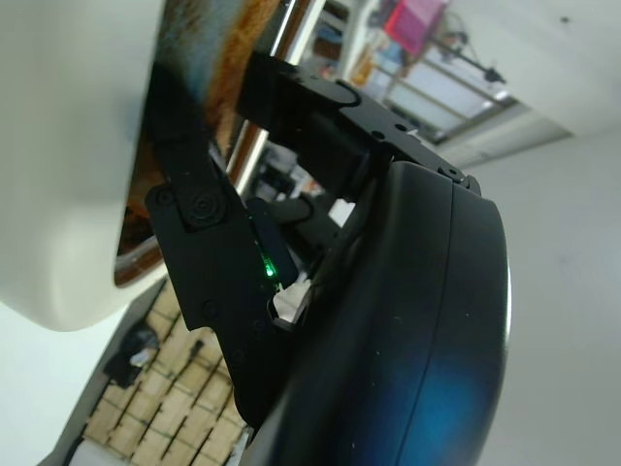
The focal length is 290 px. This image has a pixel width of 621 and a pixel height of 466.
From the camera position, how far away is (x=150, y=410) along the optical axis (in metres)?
2.79

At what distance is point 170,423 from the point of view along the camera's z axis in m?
2.81

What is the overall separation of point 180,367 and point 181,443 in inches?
27.44

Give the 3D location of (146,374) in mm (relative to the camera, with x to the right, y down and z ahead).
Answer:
(-1522, 1411, 2836)

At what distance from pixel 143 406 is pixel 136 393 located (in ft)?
0.45

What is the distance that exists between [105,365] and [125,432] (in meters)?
0.67

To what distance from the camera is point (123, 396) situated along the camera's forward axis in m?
2.75

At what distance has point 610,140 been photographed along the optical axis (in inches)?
98.05

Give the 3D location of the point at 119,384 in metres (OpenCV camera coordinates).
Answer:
(-1.690, 1.441, 2.687)

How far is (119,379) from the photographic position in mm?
2688

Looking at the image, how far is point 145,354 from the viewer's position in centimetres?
277.0

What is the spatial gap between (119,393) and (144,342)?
529 mm

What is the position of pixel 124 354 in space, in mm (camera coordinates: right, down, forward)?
(-1669, 1179, 2734)

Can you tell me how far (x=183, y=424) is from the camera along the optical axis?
2.84 m

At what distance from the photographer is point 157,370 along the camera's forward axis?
2864mm

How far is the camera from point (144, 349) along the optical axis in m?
2.77
